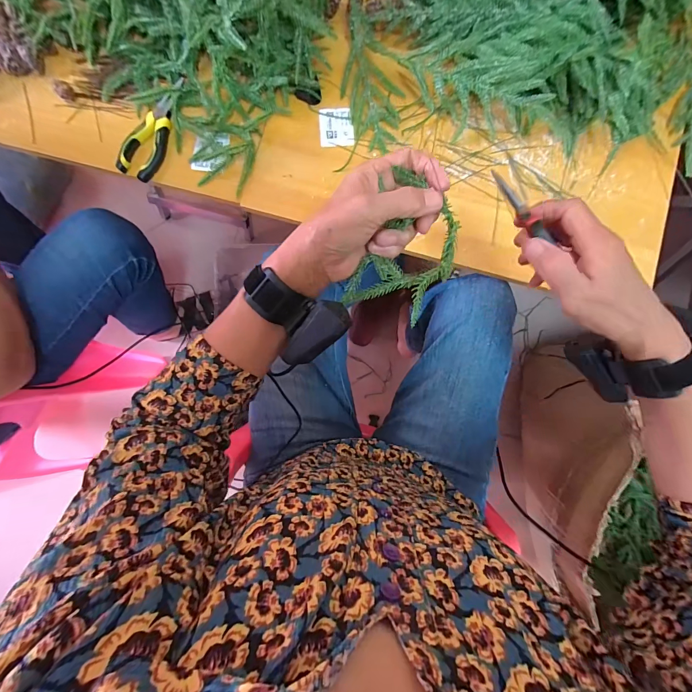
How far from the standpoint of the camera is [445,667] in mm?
166

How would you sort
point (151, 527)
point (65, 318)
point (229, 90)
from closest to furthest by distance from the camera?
point (151, 527) < point (229, 90) < point (65, 318)

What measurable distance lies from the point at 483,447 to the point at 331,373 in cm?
25.7

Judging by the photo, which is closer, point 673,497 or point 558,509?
point 673,497

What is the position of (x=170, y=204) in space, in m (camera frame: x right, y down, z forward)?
(-0.491, -0.396, 0.919)

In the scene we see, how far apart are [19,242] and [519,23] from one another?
95.6 cm

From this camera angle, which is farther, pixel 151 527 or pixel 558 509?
pixel 558 509

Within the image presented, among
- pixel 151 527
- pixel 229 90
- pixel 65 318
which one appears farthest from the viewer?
pixel 65 318

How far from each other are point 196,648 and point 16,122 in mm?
676

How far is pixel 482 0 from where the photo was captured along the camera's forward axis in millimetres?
415

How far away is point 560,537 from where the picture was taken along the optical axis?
1.708 feet

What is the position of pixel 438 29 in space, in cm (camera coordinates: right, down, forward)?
(12.6, -42.9, 44.5)

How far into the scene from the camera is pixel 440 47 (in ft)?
1.362

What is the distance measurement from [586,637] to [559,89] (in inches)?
23.68

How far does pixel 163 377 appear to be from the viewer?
0.293 metres

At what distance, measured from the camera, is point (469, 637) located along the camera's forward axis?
18.5 centimetres

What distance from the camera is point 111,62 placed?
0.467 m

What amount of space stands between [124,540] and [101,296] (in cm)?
47.5

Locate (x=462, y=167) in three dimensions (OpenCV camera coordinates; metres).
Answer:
(0.169, -0.260, 0.477)

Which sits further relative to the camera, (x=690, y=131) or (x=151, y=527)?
(x=690, y=131)

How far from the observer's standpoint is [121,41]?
1.488 ft

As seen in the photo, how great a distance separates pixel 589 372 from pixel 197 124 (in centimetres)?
57.5

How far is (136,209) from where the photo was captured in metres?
1.092
